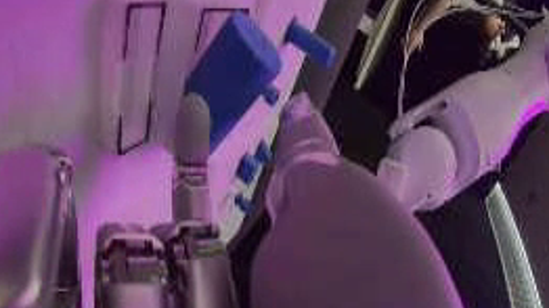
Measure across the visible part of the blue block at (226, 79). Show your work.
True size ~ 2.9 cm
Opposite edges: (201, 58), (253, 102)
Size in pixels = sqrt((253 - 201)**2 + (102 - 58)**2) = 68 px
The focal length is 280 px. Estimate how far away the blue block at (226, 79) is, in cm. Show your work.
Depth = focal length * true size / size in pixels = 280 * 2.9 / 68 = 11.9 cm
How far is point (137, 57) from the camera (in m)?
0.103
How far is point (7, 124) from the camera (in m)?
0.079
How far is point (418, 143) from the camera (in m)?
0.311
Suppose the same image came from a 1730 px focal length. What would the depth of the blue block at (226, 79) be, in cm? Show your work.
Depth = focal length * true size / size in pixels = 1730 * 2.9 / 68 = 73.8 cm
